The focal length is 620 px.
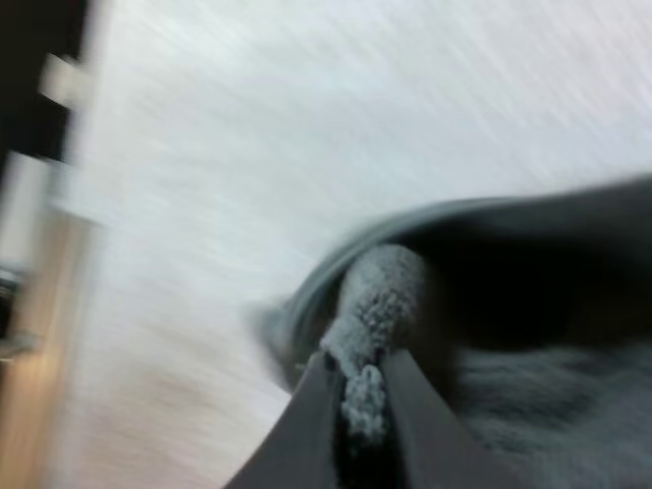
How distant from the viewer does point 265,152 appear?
1.525 ft

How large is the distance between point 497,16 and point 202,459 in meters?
0.35

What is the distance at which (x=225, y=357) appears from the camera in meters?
0.45

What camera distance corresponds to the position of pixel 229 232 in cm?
47.1

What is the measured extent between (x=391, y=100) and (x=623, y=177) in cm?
15.4

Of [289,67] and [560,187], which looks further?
[289,67]

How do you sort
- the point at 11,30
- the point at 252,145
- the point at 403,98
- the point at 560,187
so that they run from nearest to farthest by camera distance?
the point at 560,187, the point at 403,98, the point at 252,145, the point at 11,30

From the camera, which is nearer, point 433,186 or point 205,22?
point 433,186

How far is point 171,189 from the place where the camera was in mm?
528

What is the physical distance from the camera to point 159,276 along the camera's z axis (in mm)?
515

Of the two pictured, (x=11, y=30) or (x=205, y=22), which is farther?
(x=11, y=30)

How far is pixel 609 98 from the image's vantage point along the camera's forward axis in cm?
31.3

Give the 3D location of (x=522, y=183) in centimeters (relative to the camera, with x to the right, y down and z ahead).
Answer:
(10.2, -3.8, 33.6)

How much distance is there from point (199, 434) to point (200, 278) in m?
0.12

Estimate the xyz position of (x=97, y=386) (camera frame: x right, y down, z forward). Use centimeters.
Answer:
(-20.2, 11.3, 53.5)

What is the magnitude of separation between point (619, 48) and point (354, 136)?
16.6 cm

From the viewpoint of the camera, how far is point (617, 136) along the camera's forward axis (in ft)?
1.01

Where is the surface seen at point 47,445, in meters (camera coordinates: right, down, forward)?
(-0.256, 0.171, 0.559)

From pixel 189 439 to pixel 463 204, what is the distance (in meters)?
0.26

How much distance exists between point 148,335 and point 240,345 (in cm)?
10.9

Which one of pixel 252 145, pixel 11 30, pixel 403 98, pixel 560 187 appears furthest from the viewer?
pixel 11 30

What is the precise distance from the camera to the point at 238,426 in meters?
0.43

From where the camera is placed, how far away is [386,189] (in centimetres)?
39.0
